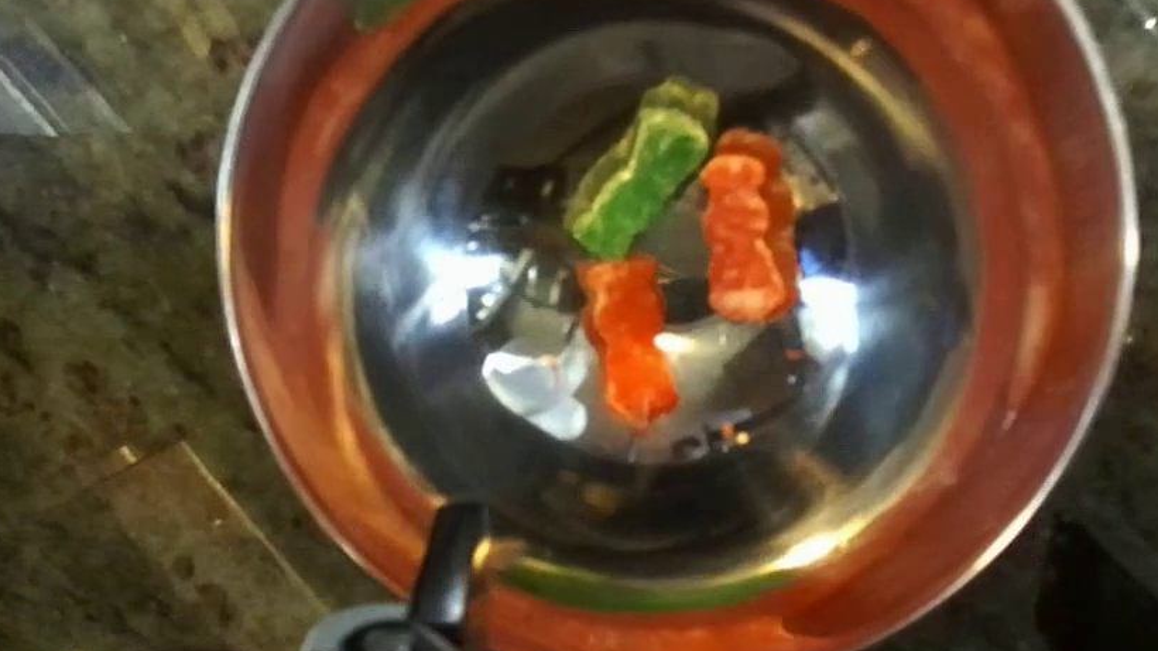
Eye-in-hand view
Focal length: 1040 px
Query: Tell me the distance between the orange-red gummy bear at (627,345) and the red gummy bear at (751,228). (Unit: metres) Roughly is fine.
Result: ~0.03 metres
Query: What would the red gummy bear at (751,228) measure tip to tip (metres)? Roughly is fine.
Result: ~0.03 metres
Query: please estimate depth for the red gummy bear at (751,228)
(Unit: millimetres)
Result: ~186 millimetres
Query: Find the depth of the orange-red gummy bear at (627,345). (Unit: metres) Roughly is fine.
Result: ~0.19 metres
